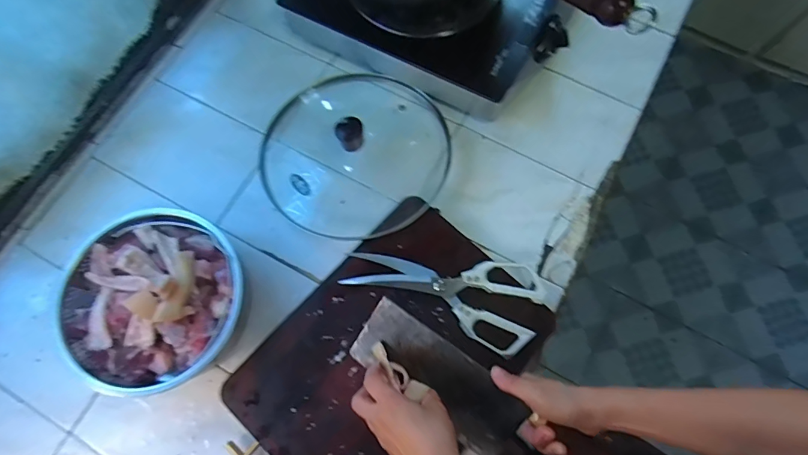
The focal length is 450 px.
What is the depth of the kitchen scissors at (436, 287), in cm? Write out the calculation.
Opposite edges: (351, 253), (535, 337)
Physical size across the view ≈ 24.9 cm
Size in the image = √((535 − 351)² + (337 − 253)²) = 202 px
Distance from the camera = focal length × physical size / size in the image = 450 × 24.9 / 202 = 55.5 cm
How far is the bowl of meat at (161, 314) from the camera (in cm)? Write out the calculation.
Opposite edges: (57, 301), (242, 301)
Physical size across the view ≈ 22.5 cm
Size in the image = 242 − 57 = 185 px
Distance from the camera = focal length × physical size / size in the image = 450 × 22.5 / 185 = 54.7 cm
